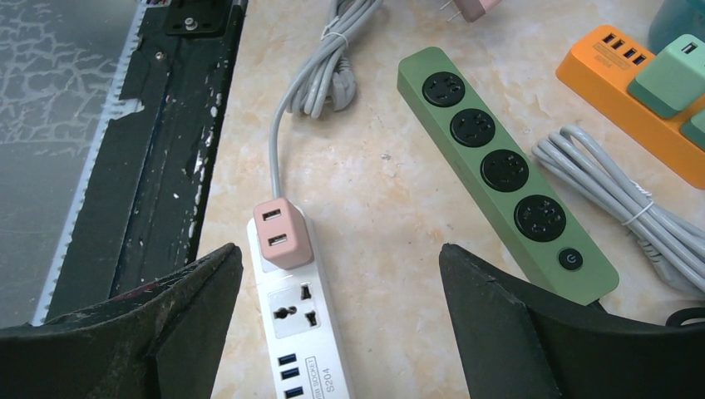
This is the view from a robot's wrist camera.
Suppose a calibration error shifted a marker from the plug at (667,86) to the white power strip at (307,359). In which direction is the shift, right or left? left
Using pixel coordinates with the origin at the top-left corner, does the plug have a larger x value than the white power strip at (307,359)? yes
